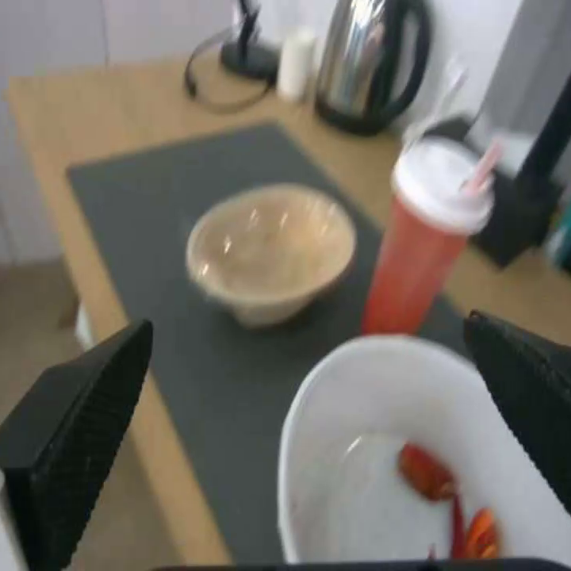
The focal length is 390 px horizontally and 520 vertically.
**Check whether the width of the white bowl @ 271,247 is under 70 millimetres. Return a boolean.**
false

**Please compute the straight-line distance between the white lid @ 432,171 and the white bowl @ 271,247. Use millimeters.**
222 millimetres

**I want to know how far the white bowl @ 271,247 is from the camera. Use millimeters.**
507 millimetres

